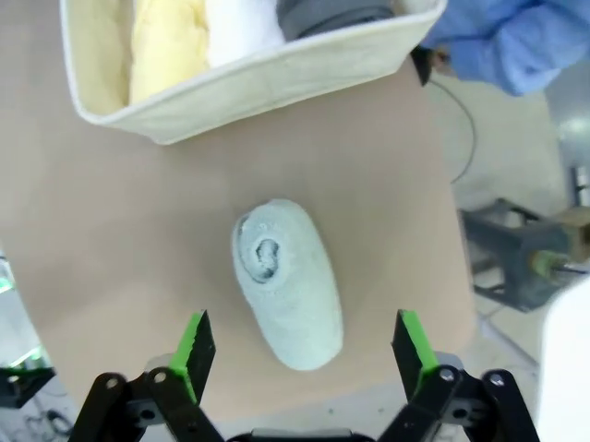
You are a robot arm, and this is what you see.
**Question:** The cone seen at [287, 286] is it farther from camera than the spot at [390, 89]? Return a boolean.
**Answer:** False

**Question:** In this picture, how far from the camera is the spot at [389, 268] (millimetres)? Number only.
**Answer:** 356

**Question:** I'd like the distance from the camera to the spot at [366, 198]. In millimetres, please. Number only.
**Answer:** 346

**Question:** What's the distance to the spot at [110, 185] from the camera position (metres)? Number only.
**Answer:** 0.343

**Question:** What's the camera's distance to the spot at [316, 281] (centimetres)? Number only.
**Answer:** 30.0

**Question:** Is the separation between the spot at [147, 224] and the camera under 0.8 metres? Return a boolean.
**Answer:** True

